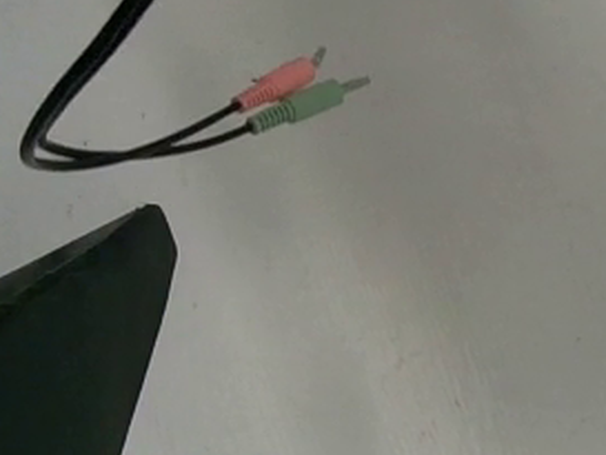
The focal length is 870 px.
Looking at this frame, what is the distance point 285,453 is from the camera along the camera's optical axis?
41.3 centimetres

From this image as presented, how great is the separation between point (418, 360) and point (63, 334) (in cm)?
32.0

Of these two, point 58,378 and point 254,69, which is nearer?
point 58,378

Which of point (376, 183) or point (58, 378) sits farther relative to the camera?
point (376, 183)

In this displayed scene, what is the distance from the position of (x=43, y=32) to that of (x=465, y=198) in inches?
8.87

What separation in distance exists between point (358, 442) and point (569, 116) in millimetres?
194

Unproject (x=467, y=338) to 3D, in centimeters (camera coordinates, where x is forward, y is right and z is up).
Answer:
(42.1, 8.0, -5.3)

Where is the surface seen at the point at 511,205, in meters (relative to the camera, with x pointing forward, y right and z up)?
(0.431, 0.105, 0.011)

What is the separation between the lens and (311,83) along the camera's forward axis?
1.451 ft

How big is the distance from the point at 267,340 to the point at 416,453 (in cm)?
8.7

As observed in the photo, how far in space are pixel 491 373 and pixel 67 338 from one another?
12.98 inches

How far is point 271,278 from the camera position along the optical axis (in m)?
0.426

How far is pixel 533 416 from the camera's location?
1.361 ft

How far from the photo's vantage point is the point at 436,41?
0.446 metres

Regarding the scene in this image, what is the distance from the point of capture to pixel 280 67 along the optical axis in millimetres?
443

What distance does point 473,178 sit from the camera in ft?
1.423

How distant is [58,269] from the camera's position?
11.8 centimetres

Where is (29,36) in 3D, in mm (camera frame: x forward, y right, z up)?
(446, -133, 95)

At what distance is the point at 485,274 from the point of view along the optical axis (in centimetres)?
42.6

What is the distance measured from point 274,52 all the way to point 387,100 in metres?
0.063
